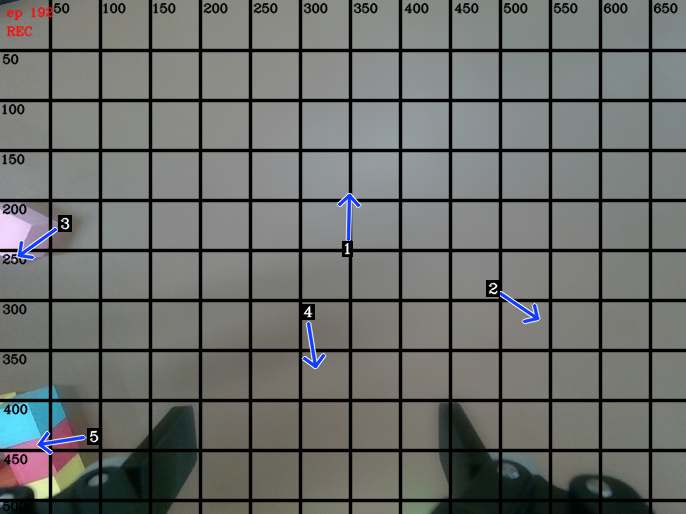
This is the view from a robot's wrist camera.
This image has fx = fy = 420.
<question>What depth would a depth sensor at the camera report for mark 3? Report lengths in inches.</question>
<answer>Roughly 22.5 in</answer>
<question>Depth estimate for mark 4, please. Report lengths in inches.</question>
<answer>Roughly 26.1 in</answer>
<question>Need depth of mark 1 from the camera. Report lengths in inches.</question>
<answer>Roughly 24.7 in</answer>
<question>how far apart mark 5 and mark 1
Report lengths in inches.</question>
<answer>Roughly 23.4 in</answer>
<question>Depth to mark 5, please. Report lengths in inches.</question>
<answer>Roughly 24.1 in</answer>
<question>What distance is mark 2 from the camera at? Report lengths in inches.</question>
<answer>Roughly 26.0 in</answer>
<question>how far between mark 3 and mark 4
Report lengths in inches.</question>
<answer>Roughly 17.8 in</answer>
